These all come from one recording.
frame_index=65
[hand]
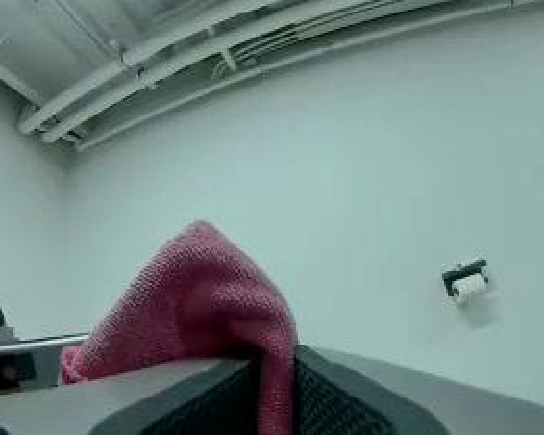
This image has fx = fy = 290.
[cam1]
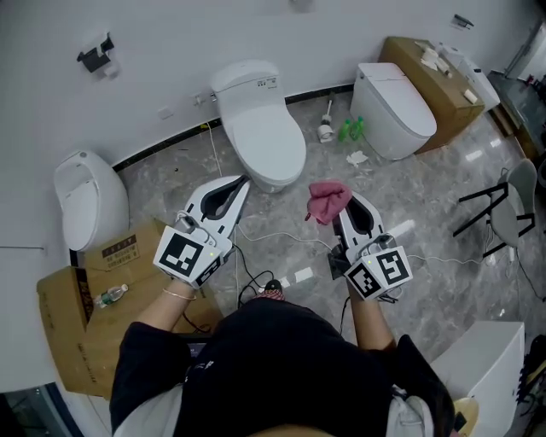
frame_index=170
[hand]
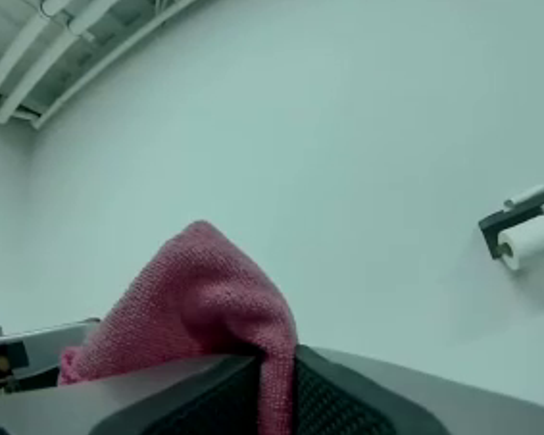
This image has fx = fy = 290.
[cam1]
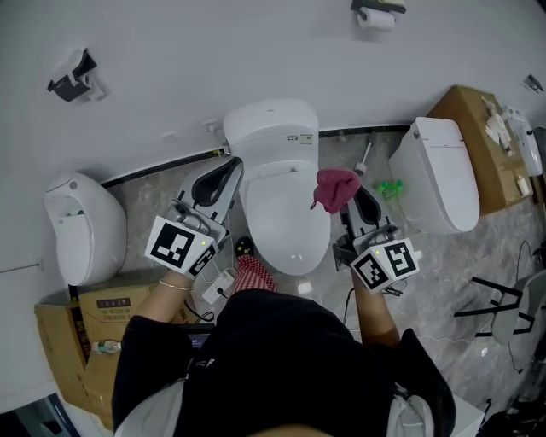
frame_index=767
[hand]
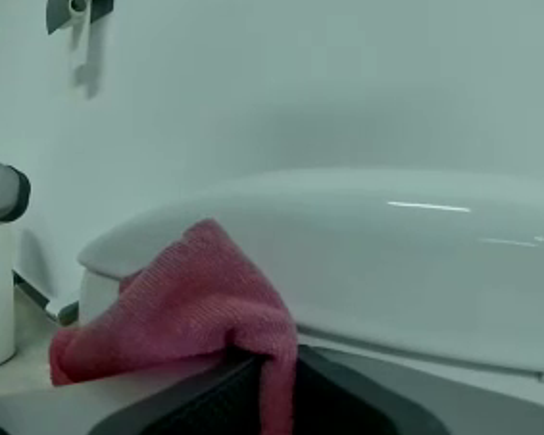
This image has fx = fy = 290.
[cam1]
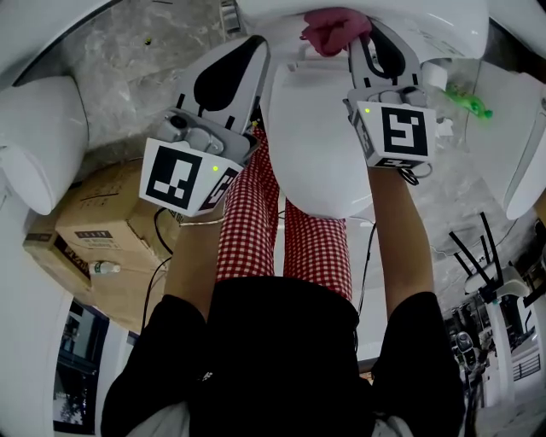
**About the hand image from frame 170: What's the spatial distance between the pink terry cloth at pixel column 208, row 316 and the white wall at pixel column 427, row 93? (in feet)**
2.9

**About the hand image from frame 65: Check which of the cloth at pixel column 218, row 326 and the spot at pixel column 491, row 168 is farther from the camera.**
spot at pixel column 491, row 168

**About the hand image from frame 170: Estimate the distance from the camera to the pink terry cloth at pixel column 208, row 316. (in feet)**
0.3

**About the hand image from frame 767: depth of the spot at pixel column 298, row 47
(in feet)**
1.2

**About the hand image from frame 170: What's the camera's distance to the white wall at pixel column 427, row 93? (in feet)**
2.4

